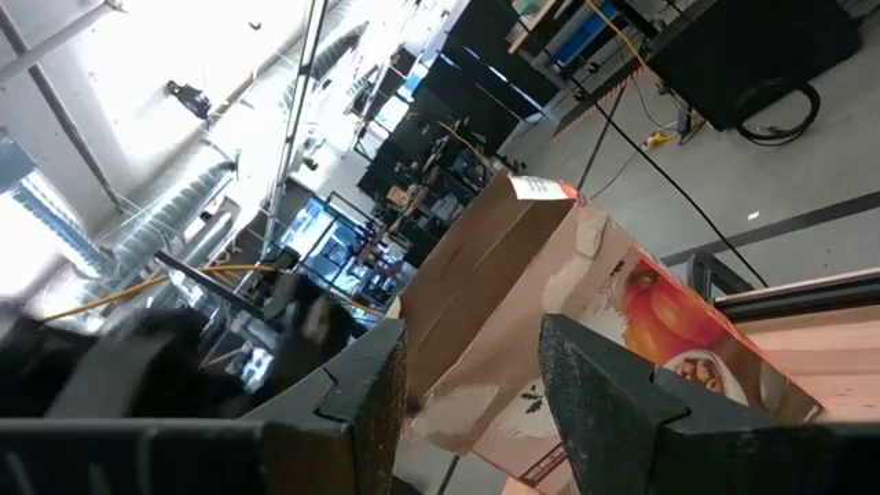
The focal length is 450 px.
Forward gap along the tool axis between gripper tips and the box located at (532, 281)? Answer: 6.7 inches.
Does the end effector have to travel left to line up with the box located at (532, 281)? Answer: No.
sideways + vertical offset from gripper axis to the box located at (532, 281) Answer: 2.0 inches to the right; 2.6 inches down.
